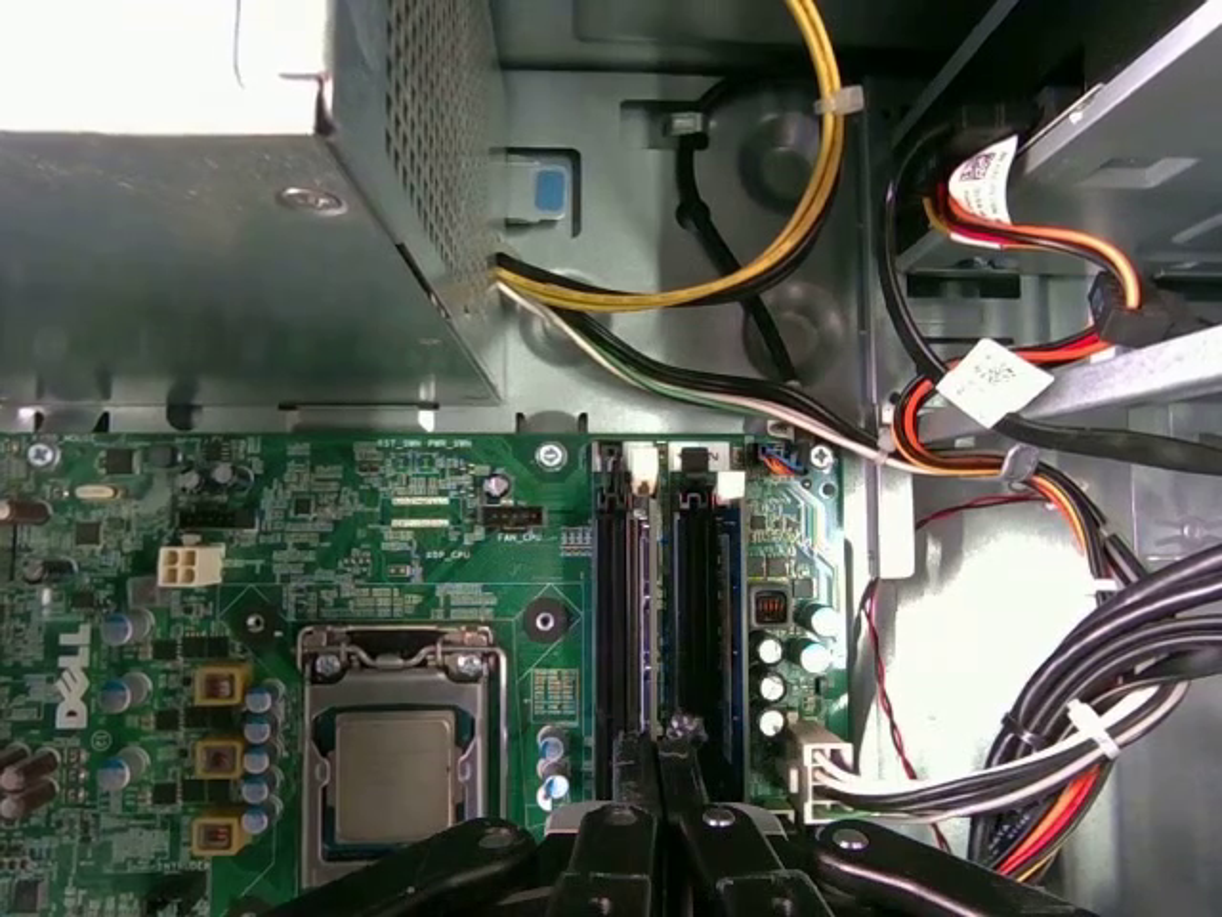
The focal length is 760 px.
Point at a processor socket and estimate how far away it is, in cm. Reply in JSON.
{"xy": [392, 774], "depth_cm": 18.9}
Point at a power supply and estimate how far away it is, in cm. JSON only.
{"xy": [193, 251], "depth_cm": 8.8}
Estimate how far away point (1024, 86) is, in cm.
15.1
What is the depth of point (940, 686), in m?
0.216
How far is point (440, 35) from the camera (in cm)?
11.5
